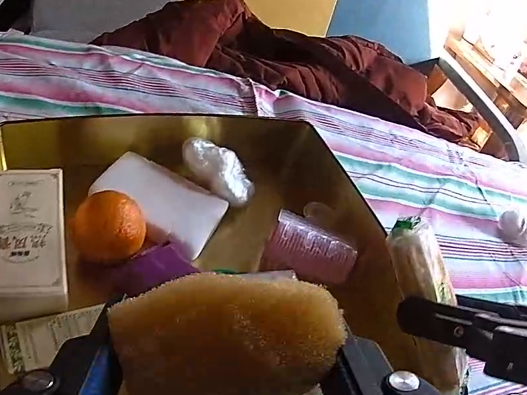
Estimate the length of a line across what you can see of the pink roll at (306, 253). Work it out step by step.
Physical size ≈ 6.5 cm
Opposite edges: (269, 239), (351, 271)
Apparent size = √((351 − 269)² + (271 − 239)²) = 88 px
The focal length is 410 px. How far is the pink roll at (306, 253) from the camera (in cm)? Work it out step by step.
Depth = focal length × physical size ÷ apparent size = 410 × 6.5 ÷ 88 = 30.3 cm
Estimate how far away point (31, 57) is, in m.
0.436
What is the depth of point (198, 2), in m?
0.598
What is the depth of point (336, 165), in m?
0.327
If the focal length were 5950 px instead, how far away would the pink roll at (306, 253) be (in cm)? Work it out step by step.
Depth = focal length × physical size ÷ apparent size = 5950 × 6.5 ÷ 88 = 439.5 cm
